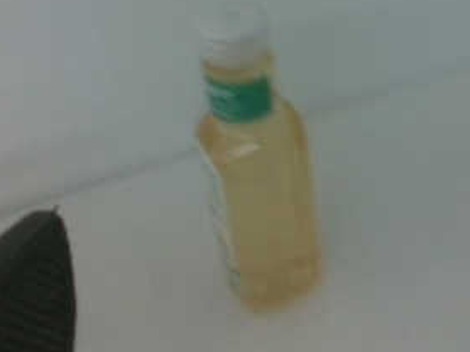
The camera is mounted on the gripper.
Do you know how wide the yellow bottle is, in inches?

2.4

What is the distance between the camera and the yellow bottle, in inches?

17.1

